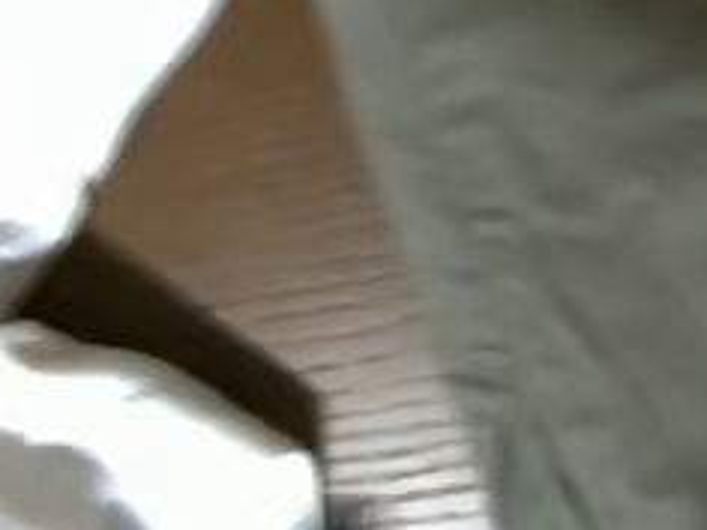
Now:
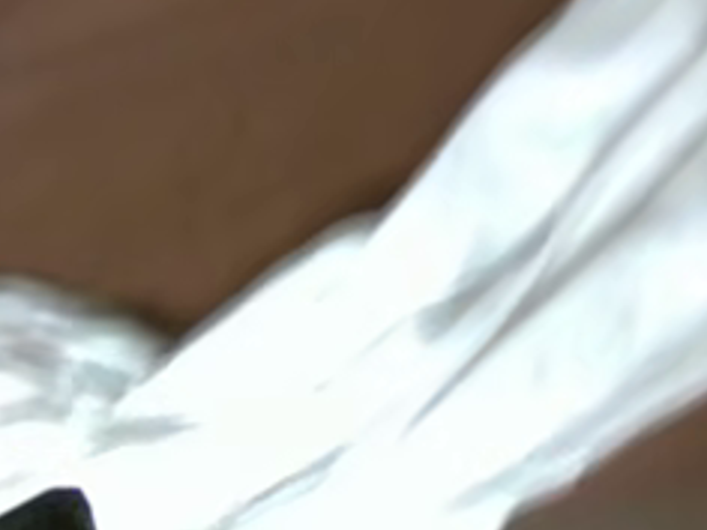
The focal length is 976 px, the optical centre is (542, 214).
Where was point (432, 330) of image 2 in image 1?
out of view
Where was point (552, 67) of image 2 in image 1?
out of view
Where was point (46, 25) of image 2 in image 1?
out of view
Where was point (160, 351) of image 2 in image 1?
out of view
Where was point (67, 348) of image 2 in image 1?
out of view
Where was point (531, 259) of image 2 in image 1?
out of view
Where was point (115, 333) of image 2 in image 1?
out of view
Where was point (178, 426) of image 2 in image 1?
out of view
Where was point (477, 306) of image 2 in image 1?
out of view
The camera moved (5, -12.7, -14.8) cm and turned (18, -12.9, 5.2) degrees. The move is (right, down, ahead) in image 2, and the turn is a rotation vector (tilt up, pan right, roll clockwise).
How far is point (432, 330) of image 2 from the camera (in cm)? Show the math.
In image 1: out of view, so can't triangulate
Depth by eye ≈ 33.4 cm
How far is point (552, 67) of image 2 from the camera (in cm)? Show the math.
In image 1: out of view, so can't triangulate
Depth by eye ≈ 34.0 cm
